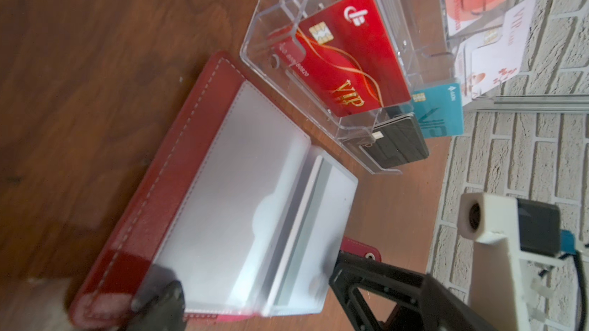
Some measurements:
### 10 millimetres forward along the gripper axis — would that still leave it short of the holder @ (x=226, y=197)?
yes

### Identify whether the end effector should move up or down in the wrist image to point at the holder @ (x=226, y=197).
up

### Q: lateral offset of the holder @ (x=226, y=197) from the end effector's fingertips. In mm, please.
left: 33 millimetres

